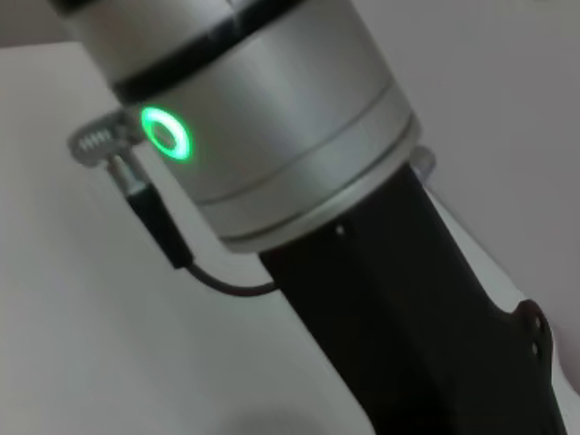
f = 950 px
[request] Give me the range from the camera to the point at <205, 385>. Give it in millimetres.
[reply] Estimated at 493mm.
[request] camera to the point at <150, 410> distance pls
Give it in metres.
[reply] The camera is 0.476m from the point at <150, 410>.
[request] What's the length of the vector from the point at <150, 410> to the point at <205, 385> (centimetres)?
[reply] approx 3.2cm
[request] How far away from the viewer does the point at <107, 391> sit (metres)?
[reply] I'd estimate 0.481m.
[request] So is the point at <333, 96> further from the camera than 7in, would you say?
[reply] yep
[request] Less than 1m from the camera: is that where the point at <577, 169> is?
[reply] yep
